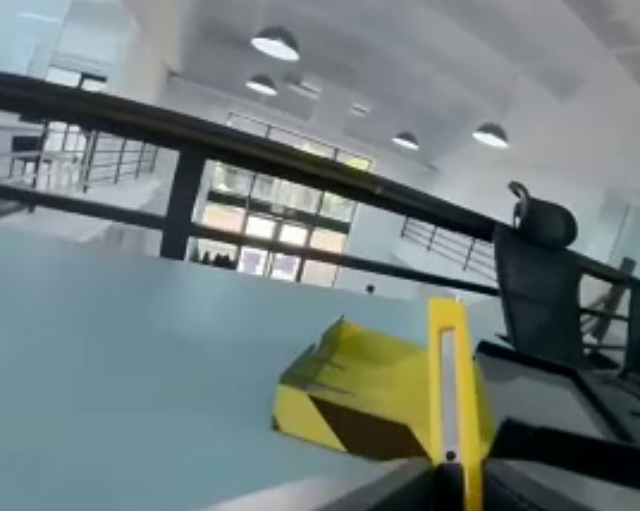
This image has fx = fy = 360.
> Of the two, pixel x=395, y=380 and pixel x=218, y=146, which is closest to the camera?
pixel x=395, y=380
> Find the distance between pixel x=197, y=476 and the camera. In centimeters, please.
24.4
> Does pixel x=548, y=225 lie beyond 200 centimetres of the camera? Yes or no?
No.
